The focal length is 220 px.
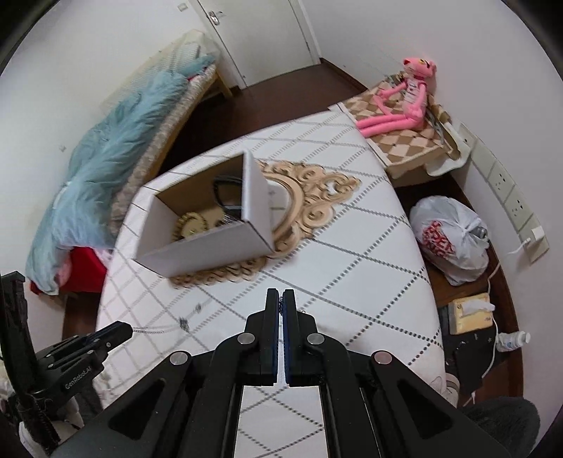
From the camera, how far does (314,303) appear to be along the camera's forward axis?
0.209 m

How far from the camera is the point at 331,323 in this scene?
0.193 metres

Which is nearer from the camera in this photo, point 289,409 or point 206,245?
point 289,409

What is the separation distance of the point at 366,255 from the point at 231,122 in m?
1.668

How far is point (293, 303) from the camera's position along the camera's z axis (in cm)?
10.6

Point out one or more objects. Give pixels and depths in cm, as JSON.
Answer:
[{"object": "plastic bag", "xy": [450, 240], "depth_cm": 40.7}, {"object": "pink plush toy", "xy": [397, 102], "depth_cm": 63.4}]

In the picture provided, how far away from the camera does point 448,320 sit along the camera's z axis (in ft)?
1.427

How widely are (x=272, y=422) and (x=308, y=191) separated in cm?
27.9

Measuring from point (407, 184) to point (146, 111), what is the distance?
111.4 cm

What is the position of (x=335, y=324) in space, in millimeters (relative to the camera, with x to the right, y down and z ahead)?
(52, 81, 191)

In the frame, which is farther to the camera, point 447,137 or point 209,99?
point 209,99

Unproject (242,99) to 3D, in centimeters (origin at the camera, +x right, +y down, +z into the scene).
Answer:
(-36.0, -134.7, 175.2)

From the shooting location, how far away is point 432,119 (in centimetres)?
51.7

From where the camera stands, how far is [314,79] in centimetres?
153.2

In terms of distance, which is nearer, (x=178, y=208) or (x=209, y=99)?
(x=178, y=208)

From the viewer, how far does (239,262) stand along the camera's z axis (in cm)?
26.5

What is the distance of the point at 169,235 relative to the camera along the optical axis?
320mm

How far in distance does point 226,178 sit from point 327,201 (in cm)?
14.1
